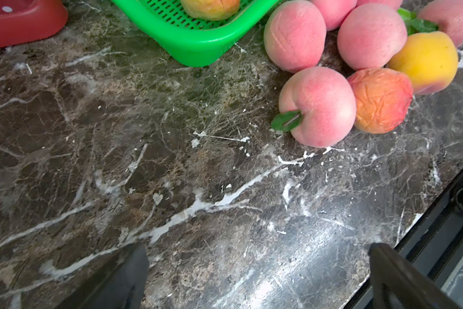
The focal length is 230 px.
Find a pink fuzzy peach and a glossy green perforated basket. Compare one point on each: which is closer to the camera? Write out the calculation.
Pink fuzzy peach: at (294, 33), depth ~ 25.3 cm
Glossy green perforated basket: at (195, 41), depth ~ 18.2 cm
Depths: 18.2 < 25.3
Closer to the camera: glossy green perforated basket
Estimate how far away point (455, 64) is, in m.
0.292
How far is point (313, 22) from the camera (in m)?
0.256
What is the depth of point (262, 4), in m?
0.209
